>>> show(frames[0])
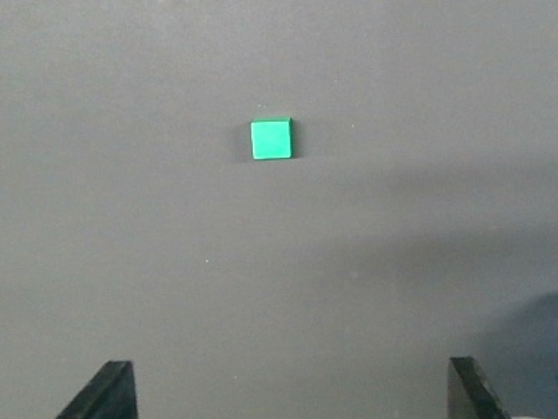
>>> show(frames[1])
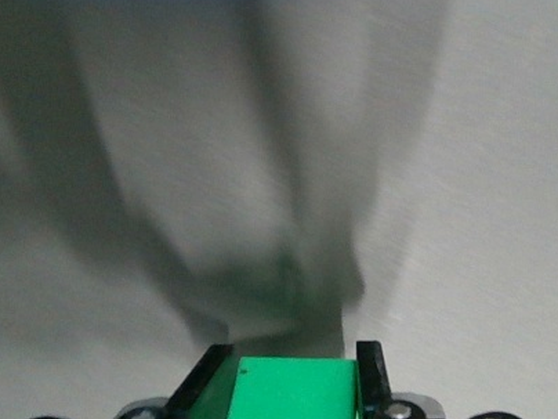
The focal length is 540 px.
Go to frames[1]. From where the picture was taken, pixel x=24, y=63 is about 10.4 centimeters away.
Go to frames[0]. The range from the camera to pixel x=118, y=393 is 14.4 centimeters.
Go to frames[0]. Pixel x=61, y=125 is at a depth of 55.8 centimeters.
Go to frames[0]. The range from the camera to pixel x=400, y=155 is 53.9 centimeters.
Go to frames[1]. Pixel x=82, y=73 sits 10.6 centimeters from the camera.
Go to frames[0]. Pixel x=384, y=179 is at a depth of 54.7 centimeters.
